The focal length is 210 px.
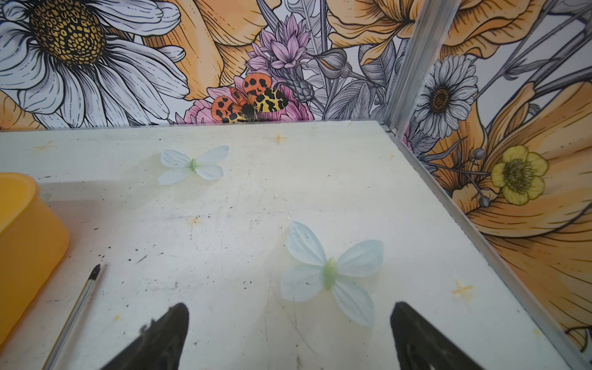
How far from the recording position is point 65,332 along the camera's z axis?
0.531 ft

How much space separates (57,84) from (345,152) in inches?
19.70

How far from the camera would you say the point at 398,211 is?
10.01 inches

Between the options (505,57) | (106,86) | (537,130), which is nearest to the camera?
(537,130)

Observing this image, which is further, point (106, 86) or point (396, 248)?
point (106, 86)

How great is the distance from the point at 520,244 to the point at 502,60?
209 mm

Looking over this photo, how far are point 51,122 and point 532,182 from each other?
0.752m

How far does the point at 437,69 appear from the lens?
346mm

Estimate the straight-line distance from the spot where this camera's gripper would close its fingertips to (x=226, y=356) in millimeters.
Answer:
101

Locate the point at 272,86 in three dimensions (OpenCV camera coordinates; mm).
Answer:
(-36, -189, 393)

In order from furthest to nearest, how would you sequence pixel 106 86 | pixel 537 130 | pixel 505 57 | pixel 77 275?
pixel 106 86, pixel 505 57, pixel 537 130, pixel 77 275

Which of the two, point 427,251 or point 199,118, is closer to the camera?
point 427,251

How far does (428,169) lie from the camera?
37.9 cm

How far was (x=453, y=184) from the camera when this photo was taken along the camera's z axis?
33.2cm

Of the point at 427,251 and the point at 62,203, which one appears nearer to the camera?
the point at 427,251

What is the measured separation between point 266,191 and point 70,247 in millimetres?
210

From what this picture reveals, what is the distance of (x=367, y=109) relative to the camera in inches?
17.50

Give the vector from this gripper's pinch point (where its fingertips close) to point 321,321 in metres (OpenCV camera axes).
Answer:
(0.027, 0.049, 0.078)

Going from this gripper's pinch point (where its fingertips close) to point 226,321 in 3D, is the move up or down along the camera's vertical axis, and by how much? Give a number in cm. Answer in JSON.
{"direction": "down", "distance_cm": 4.9}

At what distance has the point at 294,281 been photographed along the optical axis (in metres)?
0.195

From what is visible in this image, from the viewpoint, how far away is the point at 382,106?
0.441 metres

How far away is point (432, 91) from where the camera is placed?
14.16 inches

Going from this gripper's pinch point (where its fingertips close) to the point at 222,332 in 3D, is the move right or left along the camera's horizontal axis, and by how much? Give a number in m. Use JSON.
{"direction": "left", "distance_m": 0.054}

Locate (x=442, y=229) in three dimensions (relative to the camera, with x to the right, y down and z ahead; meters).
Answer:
(0.173, 0.039, 0.238)

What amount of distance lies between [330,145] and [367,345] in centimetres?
26.0

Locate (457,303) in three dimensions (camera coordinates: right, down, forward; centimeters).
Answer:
(14.8, 9.2, 18.5)

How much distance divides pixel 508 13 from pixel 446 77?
9.3 centimetres
